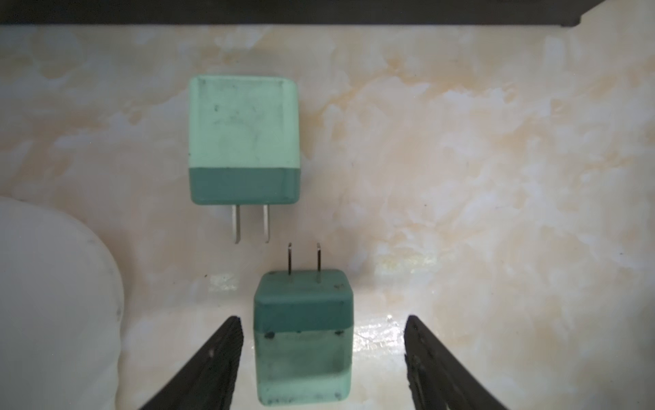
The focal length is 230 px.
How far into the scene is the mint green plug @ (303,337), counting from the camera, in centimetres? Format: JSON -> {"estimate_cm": 9.3}
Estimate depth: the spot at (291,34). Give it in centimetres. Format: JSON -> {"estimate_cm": 10.6}
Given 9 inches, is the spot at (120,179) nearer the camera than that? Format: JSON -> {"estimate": true}
